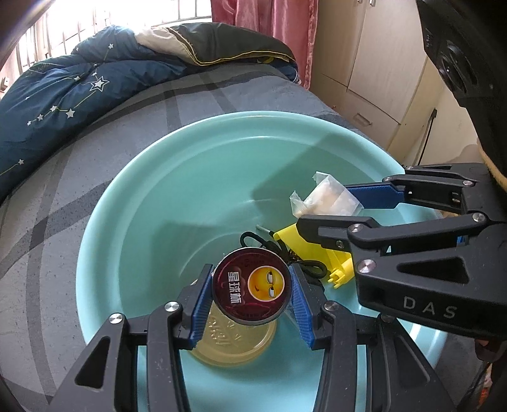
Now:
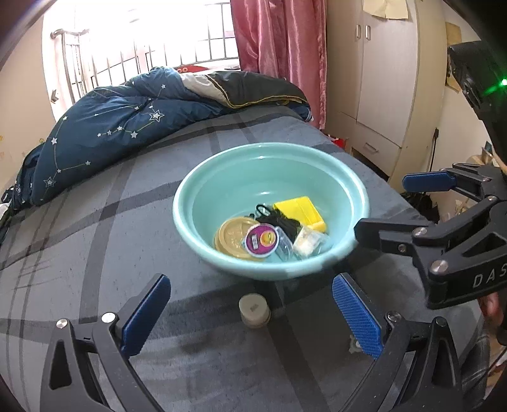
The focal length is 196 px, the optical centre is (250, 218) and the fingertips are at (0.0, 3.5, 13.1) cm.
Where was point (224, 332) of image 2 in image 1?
out of view
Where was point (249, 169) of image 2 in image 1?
[226, 159]
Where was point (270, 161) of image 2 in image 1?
[258, 145]
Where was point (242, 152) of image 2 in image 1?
[211, 130]
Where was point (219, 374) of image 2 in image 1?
out of view
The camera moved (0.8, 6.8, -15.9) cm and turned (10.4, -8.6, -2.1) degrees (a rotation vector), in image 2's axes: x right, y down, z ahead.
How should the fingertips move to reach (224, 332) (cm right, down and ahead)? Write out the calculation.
Match in image 1: out of view, so can't triangulate
Depth ~ 20.7 cm
Right of the camera ~ -3.1 cm
Down from the camera ~ 13.8 cm
From the fingertips = (right, down, depth) - fingertips = (-3.1, 13.8, 20.7) - (0.0, 3.5, 13.1) = (-3.1, 10.3, 7.6) cm
Between the fingers? no
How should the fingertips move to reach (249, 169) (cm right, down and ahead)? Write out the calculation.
Match in image 1: (226, 159)
Lens distortion: small
With the camera's turn undone = (226, 159) rotated by (-10.4, 8.6, 2.1) degrees = (257, 196)
Parallax in y = 196 - 169 = 27 px
Pixels from centre = 196 - 218 = -22 px
Depth = (focal length * move down - pixels from centre * move ahead) / parallax = (196 * 6.8 - (-22) * (-15.9)) / 27 = (1332.8 - 349.8) / 27 = 983 / 27 = 36.4 cm
Right of the camera ~ -0.1 cm
Down from the camera ~ -9.4 cm
From the fingertips = (right, down, depth) - fingertips = (-0.1, -9.4, 36.4) - (0.0, 3.5, 13.1) = (-0.1, -12.9, 23.3) cm
Between the fingers? no
